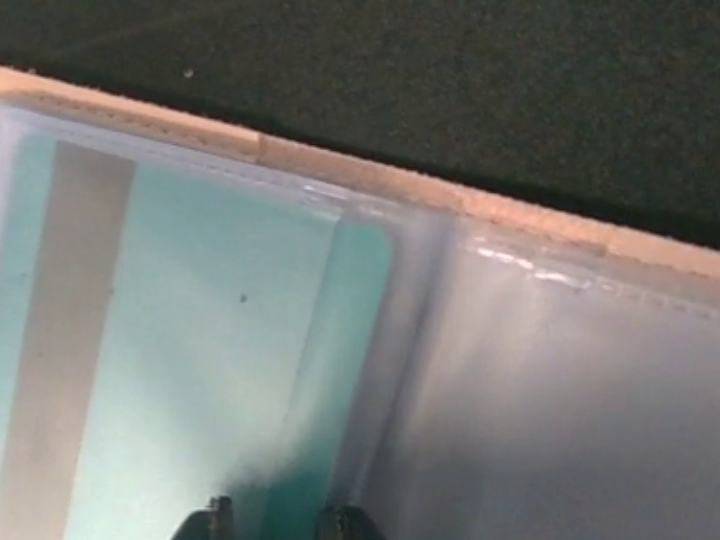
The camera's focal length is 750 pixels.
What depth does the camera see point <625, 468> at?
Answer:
0.083 meters
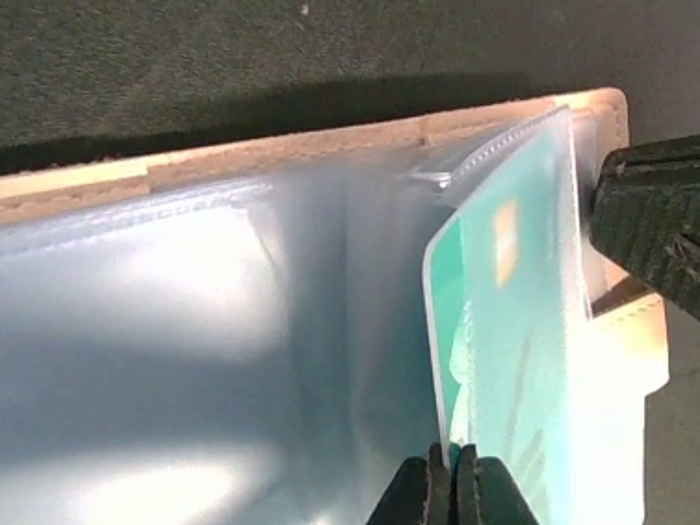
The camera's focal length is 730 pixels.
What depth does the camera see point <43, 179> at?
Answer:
0.086 meters
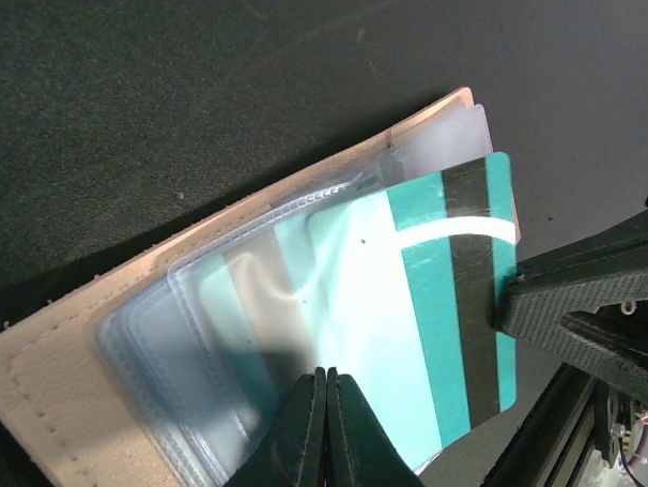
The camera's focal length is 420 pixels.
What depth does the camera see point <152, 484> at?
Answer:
0.074 meters
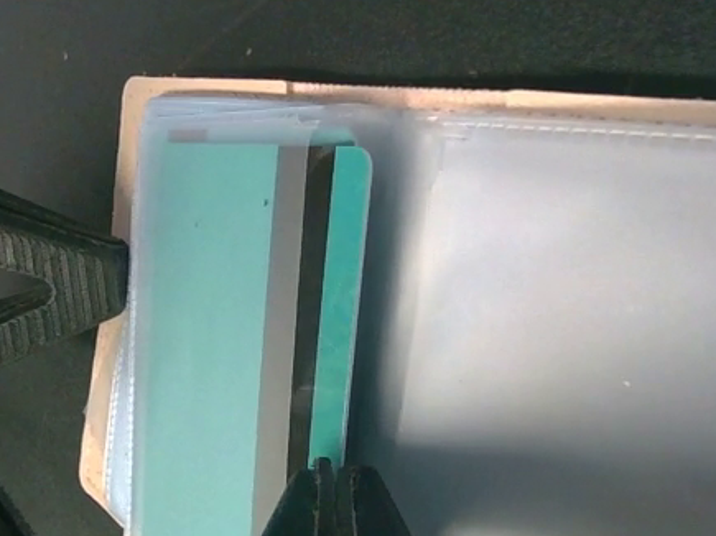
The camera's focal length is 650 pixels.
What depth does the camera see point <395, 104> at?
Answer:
0.104 meters
